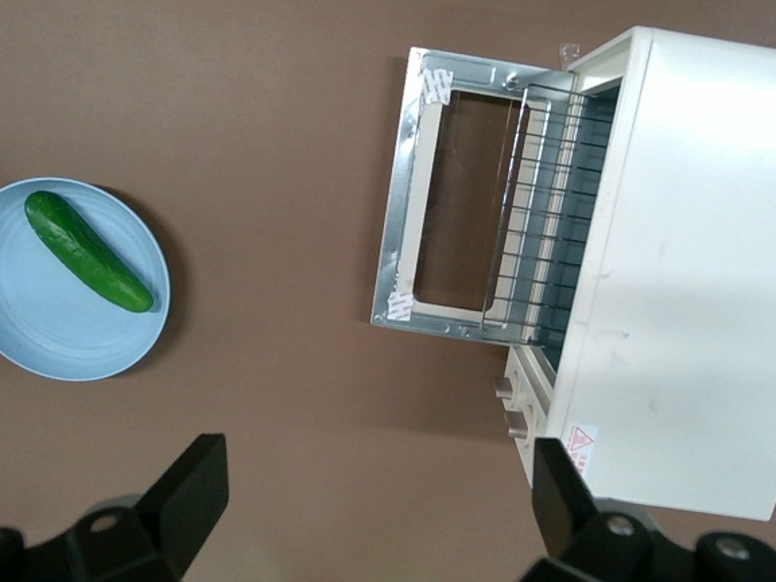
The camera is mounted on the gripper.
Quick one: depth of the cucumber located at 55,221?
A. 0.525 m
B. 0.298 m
A
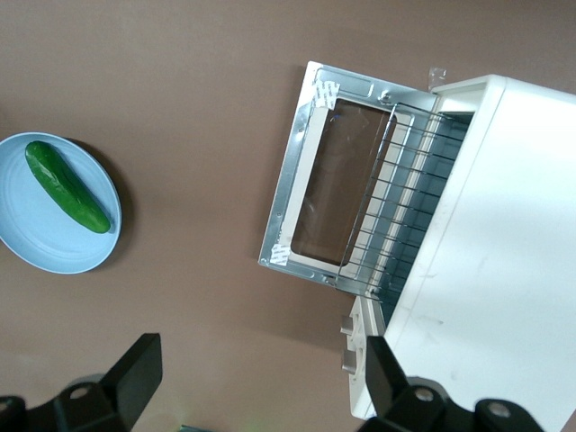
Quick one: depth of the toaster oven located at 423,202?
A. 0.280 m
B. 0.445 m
B
